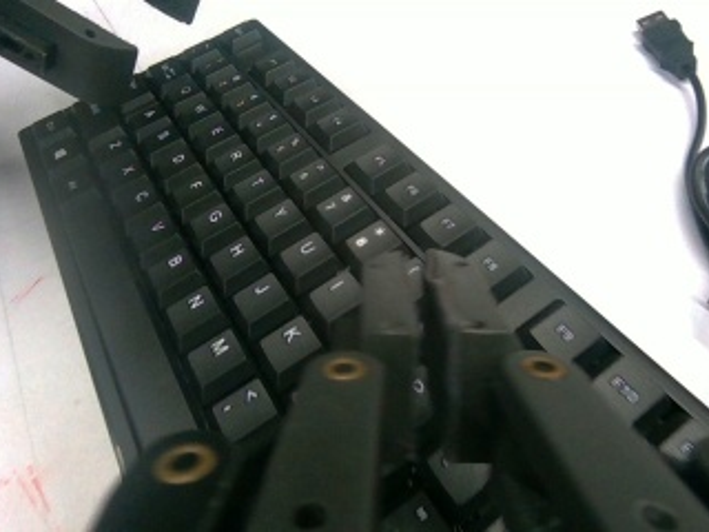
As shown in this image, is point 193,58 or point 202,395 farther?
point 193,58

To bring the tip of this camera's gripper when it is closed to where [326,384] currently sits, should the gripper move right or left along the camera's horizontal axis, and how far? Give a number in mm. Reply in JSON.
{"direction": "left", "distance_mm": 17}

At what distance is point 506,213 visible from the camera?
17.8 centimetres

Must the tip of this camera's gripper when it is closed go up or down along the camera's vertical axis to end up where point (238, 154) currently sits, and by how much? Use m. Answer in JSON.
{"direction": "up", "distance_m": 0.049}

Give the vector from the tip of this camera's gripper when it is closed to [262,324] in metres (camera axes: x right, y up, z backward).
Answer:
(-0.039, -0.011, -0.029)

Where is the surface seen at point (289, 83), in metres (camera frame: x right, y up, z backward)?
(-0.028, 0.079, -0.208)

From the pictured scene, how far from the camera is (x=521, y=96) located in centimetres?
21.5

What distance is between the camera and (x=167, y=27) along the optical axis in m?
0.294

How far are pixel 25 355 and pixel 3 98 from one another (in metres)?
0.178

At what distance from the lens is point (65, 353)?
0.169 meters

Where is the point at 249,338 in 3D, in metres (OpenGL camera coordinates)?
(-0.030, -0.021, -0.141)

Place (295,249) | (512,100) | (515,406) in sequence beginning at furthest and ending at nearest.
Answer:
1. (512,100)
2. (295,249)
3. (515,406)

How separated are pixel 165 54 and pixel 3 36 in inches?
6.16

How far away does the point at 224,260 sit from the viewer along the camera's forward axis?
156mm

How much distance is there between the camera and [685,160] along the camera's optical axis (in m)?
0.182

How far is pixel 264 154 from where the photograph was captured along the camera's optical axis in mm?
186

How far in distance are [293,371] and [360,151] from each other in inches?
3.49

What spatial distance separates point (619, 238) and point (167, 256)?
15.5cm

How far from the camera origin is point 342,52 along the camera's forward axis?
25.3 centimetres

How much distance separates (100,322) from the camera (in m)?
0.154

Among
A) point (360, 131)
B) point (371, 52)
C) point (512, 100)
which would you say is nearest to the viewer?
point (360, 131)

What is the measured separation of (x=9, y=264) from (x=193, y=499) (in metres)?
0.192

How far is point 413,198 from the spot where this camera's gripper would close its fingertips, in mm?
54

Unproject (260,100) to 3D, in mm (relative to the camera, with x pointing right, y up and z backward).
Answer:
(-39, 69, -203)

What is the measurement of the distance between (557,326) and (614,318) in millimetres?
38

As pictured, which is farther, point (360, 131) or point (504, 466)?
point (360, 131)
